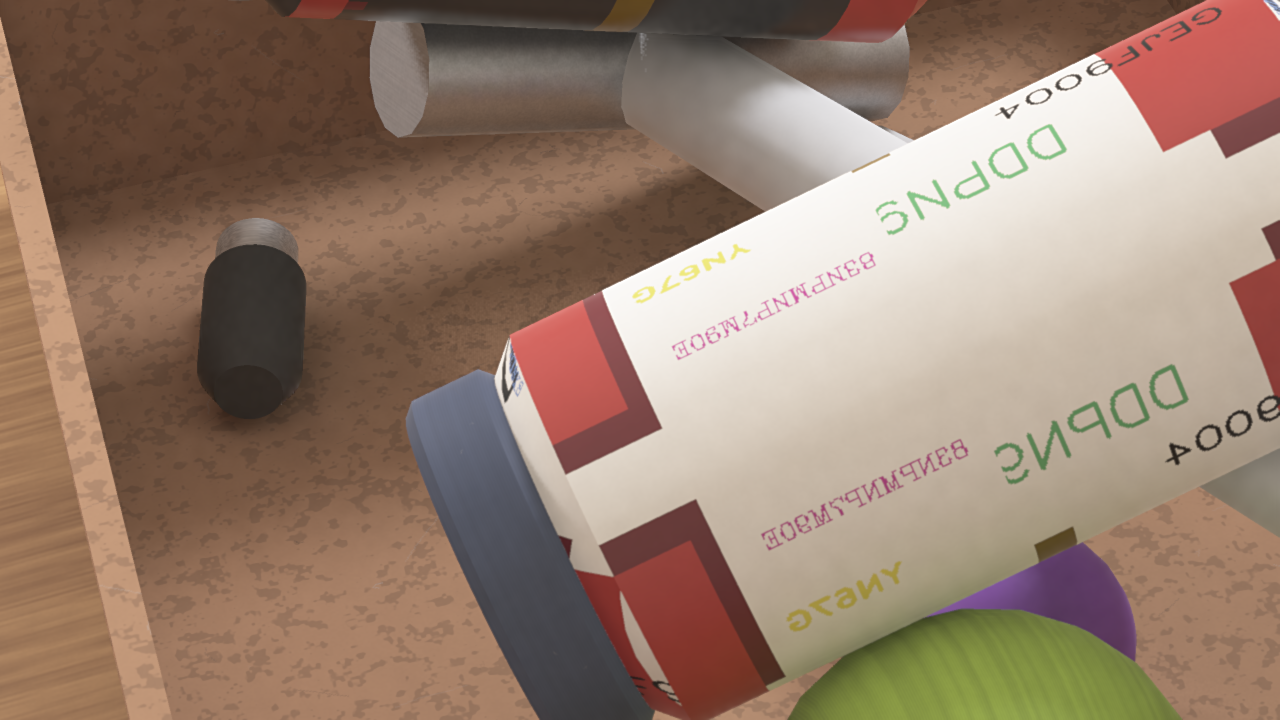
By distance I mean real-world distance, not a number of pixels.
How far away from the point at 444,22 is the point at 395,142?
10.1 centimetres

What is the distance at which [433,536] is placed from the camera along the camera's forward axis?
2.424 ft

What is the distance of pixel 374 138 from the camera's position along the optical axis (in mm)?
844

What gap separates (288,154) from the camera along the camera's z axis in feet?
2.763

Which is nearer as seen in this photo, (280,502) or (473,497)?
(473,497)

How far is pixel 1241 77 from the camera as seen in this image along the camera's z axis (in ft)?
1.895

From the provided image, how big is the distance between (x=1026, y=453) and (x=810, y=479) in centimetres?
3.2

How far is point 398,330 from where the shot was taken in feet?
2.592

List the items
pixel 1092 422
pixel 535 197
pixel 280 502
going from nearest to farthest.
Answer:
pixel 1092 422 < pixel 280 502 < pixel 535 197

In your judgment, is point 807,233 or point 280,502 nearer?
point 807,233

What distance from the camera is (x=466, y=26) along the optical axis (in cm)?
76.1

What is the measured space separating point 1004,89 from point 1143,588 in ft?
0.532

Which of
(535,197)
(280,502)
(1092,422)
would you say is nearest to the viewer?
(1092,422)

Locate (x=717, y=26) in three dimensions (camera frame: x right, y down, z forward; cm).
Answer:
(1.5, -6.4, 75.3)

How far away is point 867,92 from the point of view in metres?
0.807

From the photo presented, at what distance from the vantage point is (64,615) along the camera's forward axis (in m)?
0.735

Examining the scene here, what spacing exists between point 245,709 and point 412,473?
0.069m

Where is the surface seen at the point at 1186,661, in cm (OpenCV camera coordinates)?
(9.6, 5.3, 69.5)

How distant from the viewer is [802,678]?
700 mm

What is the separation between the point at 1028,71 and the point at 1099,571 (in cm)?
20.6

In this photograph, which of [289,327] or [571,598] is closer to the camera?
[571,598]

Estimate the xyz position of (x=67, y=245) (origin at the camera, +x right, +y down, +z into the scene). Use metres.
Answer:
(-0.120, -0.024, 0.823)
